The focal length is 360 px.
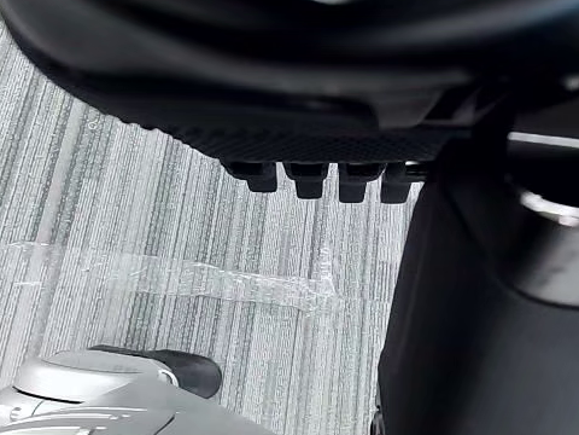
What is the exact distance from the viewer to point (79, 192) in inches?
25.03

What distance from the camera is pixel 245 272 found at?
63.9 cm

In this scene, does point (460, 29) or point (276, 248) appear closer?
point (460, 29)

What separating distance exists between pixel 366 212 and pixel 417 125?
68.0 cm

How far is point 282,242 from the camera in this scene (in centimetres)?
66.5

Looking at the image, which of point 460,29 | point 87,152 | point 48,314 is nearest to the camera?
point 460,29

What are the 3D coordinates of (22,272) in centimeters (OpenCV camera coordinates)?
(-39.6, 8.4, 59.0)

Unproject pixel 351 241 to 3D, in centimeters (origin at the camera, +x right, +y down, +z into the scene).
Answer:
(12.2, 4.6, 69.0)

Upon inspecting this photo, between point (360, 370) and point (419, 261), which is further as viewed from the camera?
point (360, 370)

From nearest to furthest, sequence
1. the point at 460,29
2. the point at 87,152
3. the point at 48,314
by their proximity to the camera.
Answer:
1. the point at 460,29
2. the point at 48,314
3. the point at 87,152

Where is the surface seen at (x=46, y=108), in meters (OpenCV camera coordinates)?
(-0.399, -0.179, 0.667)

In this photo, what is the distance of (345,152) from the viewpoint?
0.066m

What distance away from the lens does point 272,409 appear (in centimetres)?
58.4

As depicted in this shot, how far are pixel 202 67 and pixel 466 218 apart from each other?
37 millimetres

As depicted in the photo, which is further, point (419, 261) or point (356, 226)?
point (356, 226)

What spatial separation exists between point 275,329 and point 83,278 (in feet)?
1.011

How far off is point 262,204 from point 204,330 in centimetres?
23.9

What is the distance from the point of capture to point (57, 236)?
24.11 inches

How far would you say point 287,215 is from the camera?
68.2 cm

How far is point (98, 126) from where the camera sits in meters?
0.673

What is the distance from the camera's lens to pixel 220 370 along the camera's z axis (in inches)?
23.22

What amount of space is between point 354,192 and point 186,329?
53.5cm

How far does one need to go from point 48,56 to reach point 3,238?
67.8cm
